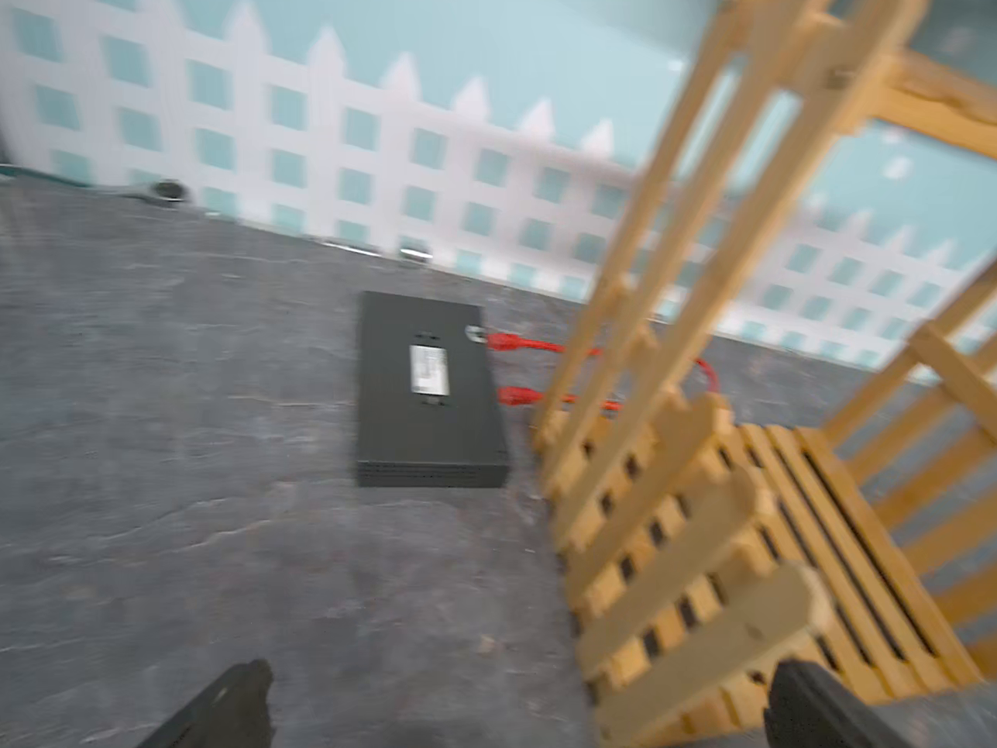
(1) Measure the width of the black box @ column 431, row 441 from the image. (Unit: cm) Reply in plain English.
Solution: A gripper closing on the black box @ column 431, row 441 needs an opening of about 9.6 centimetres.
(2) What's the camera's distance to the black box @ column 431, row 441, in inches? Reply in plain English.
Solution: Seen from the camera, the black box @ column 431, row 441 lies at a depth of 13.2 inches.
